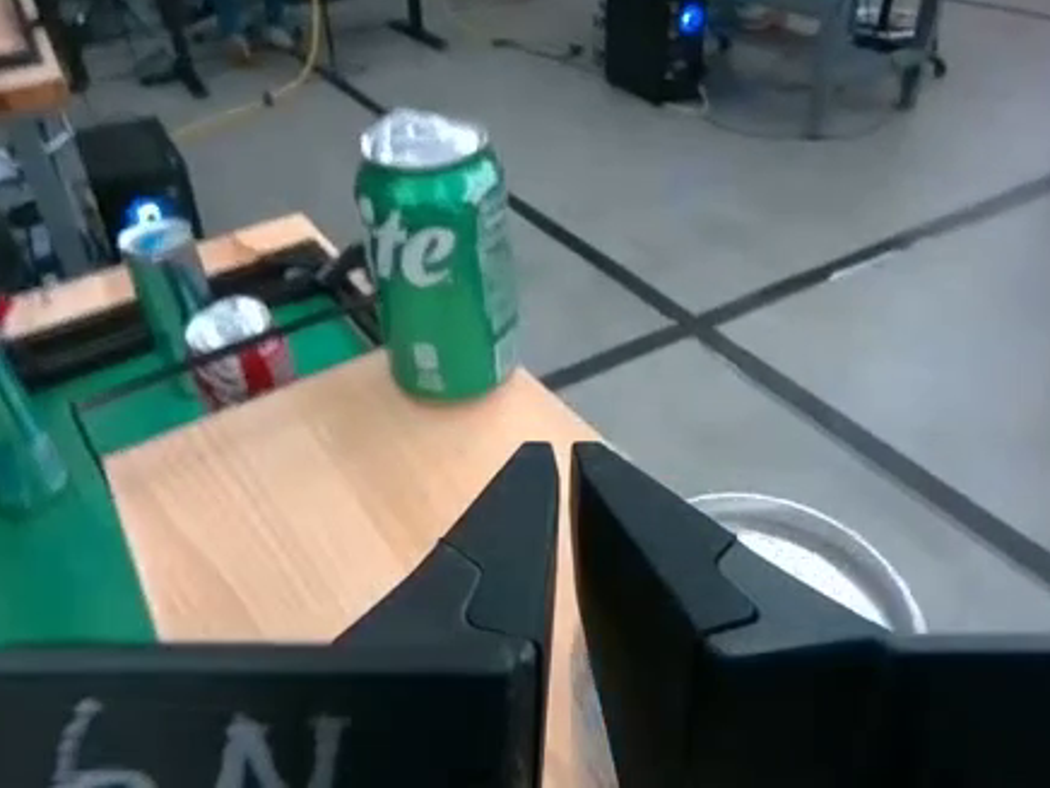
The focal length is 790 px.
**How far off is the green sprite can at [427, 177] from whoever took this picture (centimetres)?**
Around 31.4 cm

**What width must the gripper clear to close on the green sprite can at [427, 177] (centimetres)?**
Around 6.0 cm

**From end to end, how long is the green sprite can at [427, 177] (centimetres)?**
Around 12.9 cm

